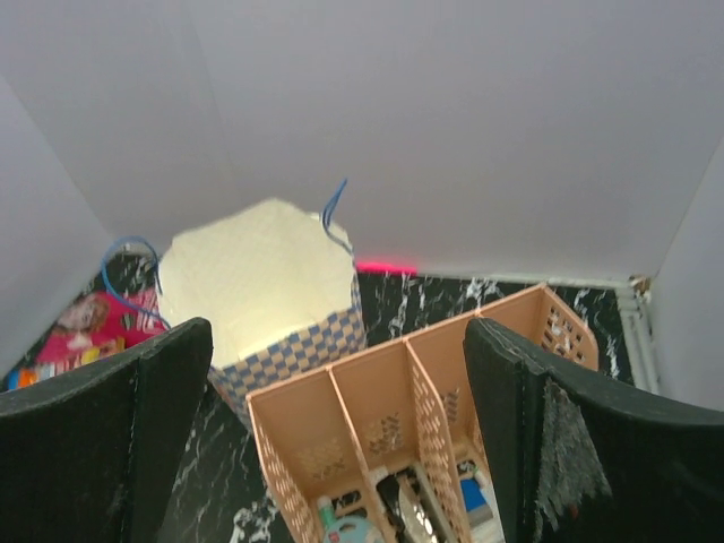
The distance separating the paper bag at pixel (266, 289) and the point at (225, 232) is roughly 141 mm.
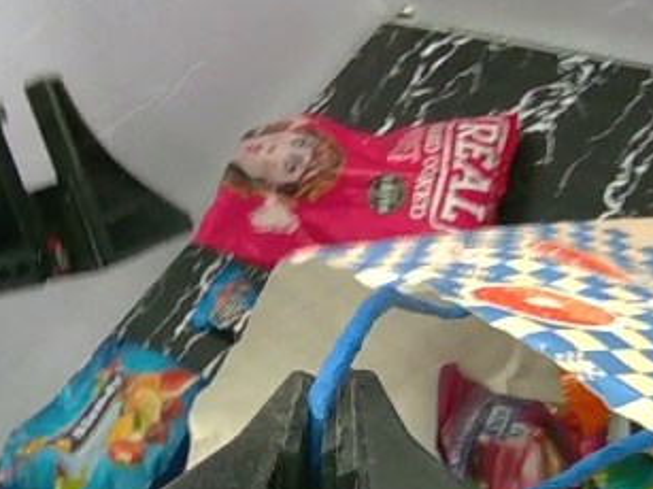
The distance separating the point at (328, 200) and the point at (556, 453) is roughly 287 mm.
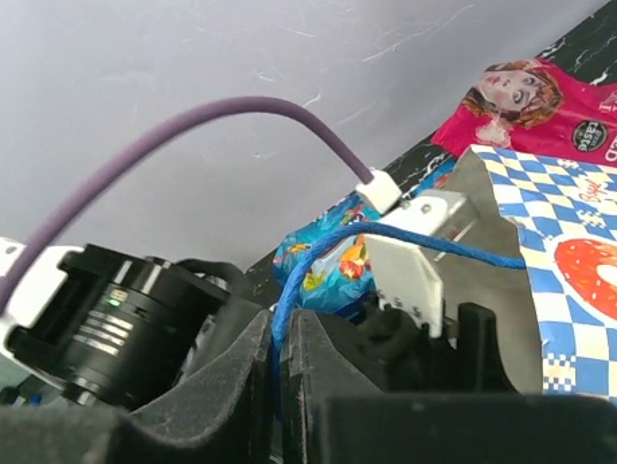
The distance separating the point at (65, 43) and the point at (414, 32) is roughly 439 mm.
